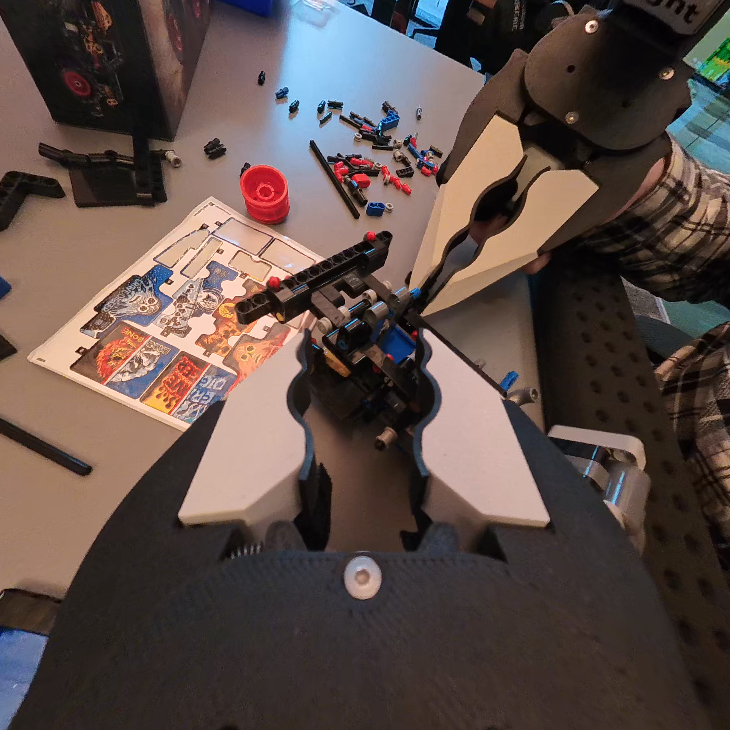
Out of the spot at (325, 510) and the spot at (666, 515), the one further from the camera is the spot at (666, 515).
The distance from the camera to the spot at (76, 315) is 15.5 centimeters.
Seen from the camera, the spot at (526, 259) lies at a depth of 15.5 centimeters.
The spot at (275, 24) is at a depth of 36.2 centimeters.
